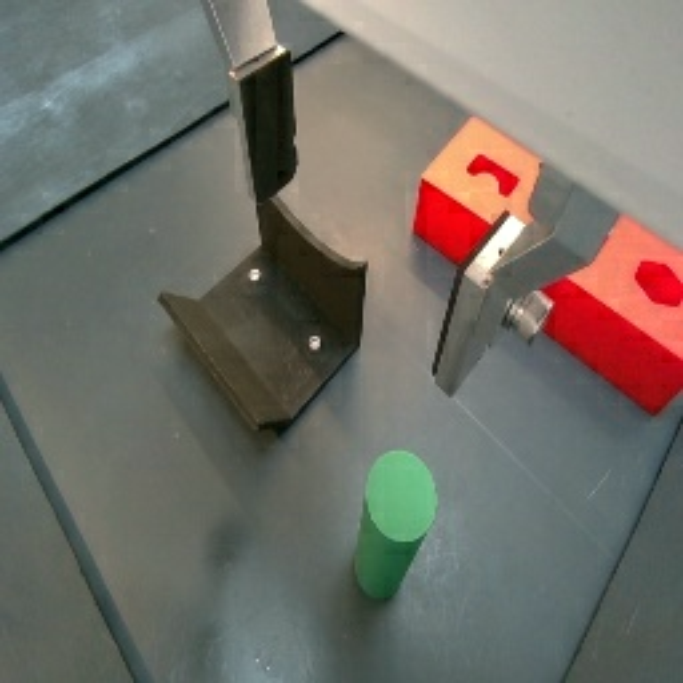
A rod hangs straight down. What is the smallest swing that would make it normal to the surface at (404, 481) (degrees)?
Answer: 1°
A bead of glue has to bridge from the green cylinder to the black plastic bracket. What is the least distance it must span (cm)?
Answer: 8.2 cm
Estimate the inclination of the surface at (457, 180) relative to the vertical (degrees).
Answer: 90°
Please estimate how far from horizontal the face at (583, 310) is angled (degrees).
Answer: 89°
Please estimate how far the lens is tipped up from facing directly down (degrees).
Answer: 35°
